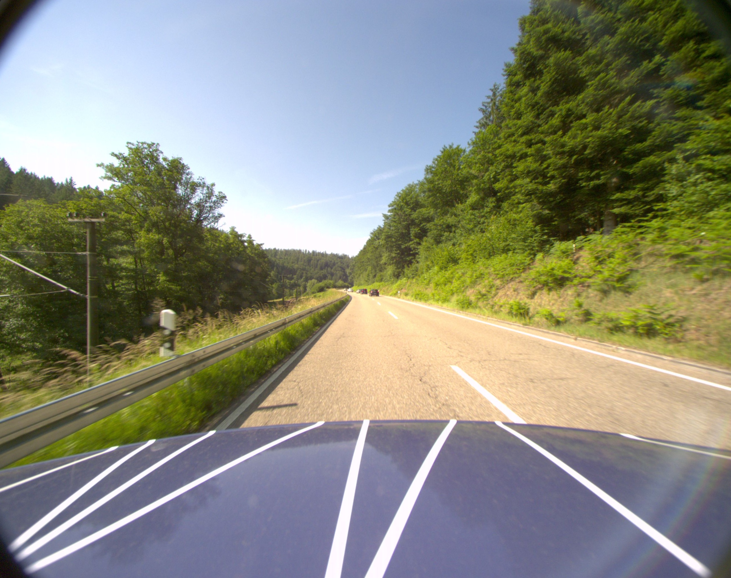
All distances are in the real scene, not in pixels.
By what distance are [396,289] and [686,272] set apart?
40788mm

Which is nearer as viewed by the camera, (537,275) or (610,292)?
(610,292)

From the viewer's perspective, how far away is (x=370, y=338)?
874 cm

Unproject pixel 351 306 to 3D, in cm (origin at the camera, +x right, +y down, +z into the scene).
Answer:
(-149, 138, 2479)

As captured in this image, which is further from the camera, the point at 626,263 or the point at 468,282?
the point at 468,282

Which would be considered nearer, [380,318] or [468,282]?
[380,318]

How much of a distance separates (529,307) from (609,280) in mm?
3028

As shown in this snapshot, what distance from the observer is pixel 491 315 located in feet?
39.8

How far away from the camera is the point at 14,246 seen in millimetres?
23363

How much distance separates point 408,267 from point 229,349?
4994 centimetres

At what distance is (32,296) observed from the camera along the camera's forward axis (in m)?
22.6

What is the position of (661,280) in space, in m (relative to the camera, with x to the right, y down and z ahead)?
(7.46, -0.28, 6.50)

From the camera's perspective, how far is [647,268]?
24.1 feet

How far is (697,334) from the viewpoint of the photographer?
5043 millimetres

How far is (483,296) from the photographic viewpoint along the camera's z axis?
569 inches

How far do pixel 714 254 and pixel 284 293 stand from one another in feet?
140

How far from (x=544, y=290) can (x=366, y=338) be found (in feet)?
25.1

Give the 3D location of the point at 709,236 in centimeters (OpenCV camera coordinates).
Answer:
(855, -138, 640)

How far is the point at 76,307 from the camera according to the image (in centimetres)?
2564

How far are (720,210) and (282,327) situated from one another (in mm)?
12012

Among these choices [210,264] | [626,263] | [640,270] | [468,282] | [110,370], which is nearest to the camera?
[110,370]

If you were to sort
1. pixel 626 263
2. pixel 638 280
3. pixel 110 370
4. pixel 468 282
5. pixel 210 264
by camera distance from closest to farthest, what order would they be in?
pixel 110 370, pixel 638 280, pixel 626 263, pixel 468 282, pixel 210 264

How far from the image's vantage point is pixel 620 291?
7.22 metres
